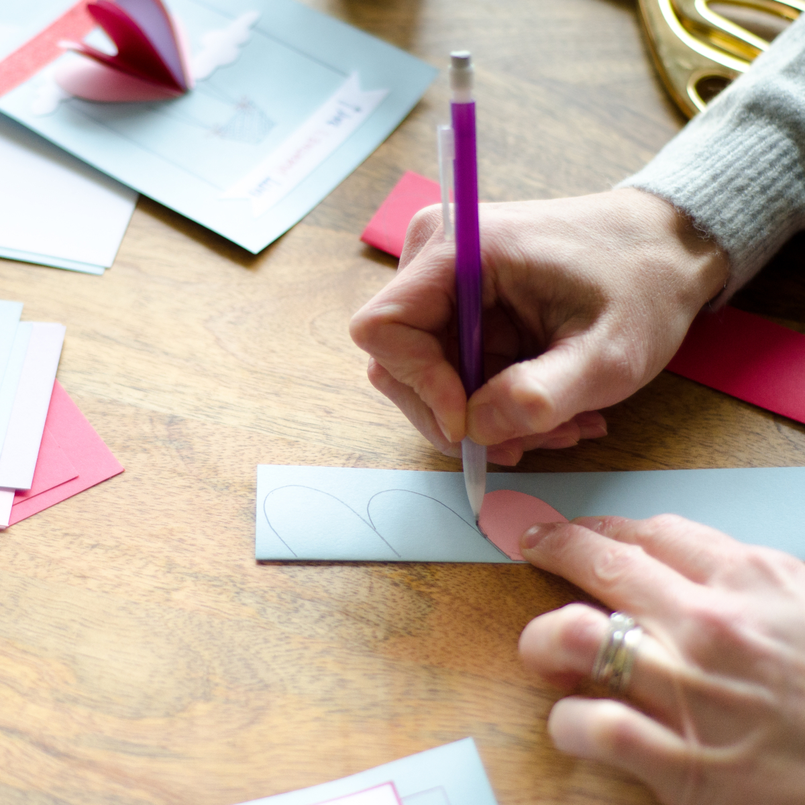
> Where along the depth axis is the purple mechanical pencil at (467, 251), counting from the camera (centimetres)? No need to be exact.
29 cm
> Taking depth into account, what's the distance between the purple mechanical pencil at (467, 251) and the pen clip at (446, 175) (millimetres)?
22 mm
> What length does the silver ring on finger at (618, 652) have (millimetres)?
21 mm
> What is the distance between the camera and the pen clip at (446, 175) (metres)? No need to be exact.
0.29 m
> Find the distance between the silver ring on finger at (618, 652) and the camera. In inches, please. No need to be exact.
11 in
